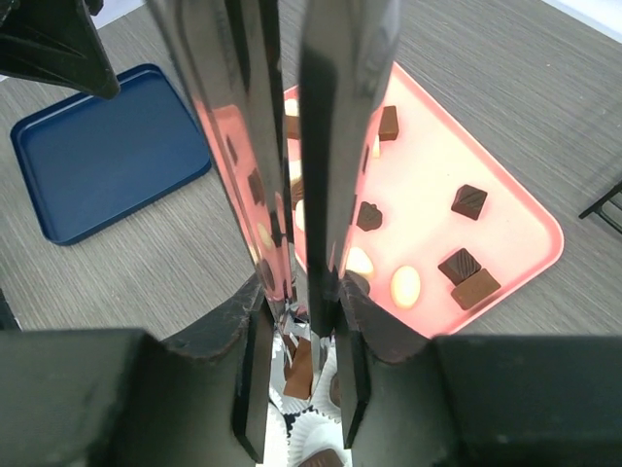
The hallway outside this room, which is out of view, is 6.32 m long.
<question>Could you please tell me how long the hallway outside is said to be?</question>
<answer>6.32 m long</answer>
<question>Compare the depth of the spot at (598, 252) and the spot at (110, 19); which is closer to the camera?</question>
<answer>The spot at (598, 252).</answer>
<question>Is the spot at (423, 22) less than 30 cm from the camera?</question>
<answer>No.</answer>
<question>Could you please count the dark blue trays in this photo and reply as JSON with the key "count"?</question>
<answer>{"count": 1}</answer>
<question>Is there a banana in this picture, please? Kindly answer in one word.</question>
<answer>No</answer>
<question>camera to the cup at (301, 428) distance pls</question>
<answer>Approximately 27.4 cm.</answer>
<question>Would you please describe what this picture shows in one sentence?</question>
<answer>A gripper is holding a brown piece over white paper cups, with a pink tray of brown and cream chocolate-like pieces and an empty dark blue tray on a grey wood-grain surface.</answer>
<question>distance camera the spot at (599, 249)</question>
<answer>Approximately 34.6 cm.</answer>
